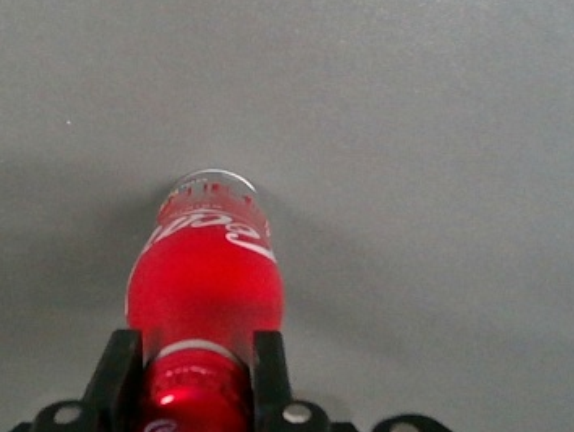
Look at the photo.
> Looking at this photo, would you say the surface at [112, 203] is nearer to the camera than the coke bottle located at [201, 275]?
No.
> Tell me: the surface at [62, 419] or the surface at [492, 210], which is nearer the camera?
The surface at [62, 419].
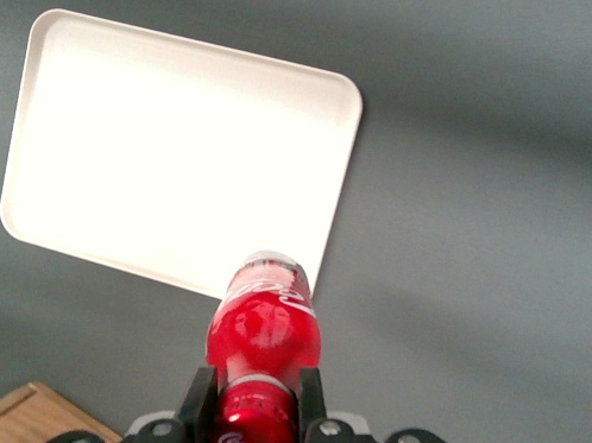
> Looking at this photo, would you say the surface at [405, 368] is nearer to the camera than the bottle located at [262, 328]?
No.
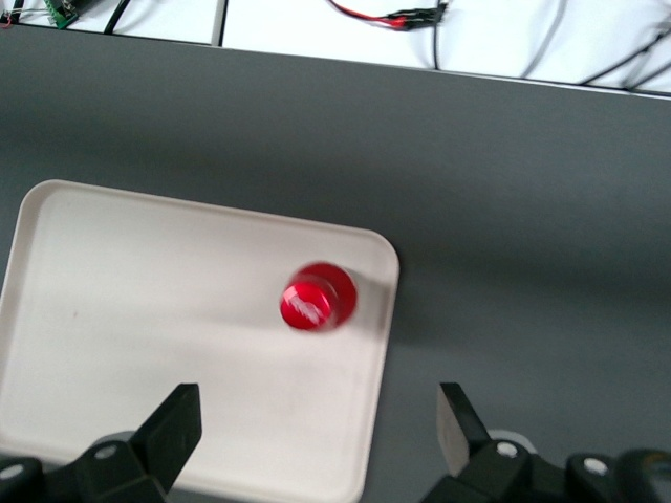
> Looking at this photo, would you say the surface at [226, 461] is nearer to the camera than the round red cap located at [318, 298]?
No.
